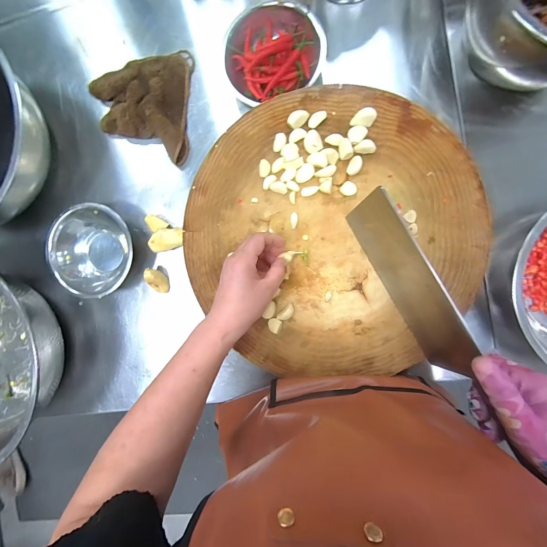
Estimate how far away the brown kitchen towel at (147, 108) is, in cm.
50.2
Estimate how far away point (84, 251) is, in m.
0.47
